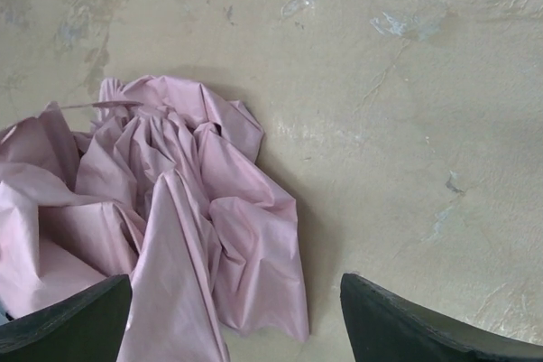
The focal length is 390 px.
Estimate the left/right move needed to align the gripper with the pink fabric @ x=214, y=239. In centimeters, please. I'd say 1.3 centimeters to the left.
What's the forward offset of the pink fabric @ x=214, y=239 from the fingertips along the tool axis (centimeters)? Estimated 8.8 centimeters.
